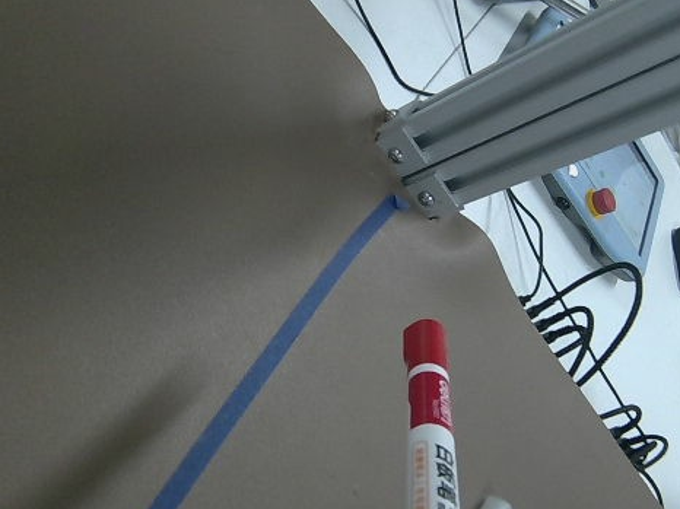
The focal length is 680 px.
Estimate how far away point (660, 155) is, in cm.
106.5
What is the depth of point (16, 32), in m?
0.269
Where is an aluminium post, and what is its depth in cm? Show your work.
Pixel: (617, 76)
Endpoints: (605, 6), (654, 131)
Size in the image = √((654 - 605)² + (131 - 6)²) = 134 px
Real size ≈ 6.4 cm
Distance from the camera = focal length · real size / size in the image = 680 · 6.4 / 134 = 32.5 cm
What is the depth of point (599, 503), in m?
0.492
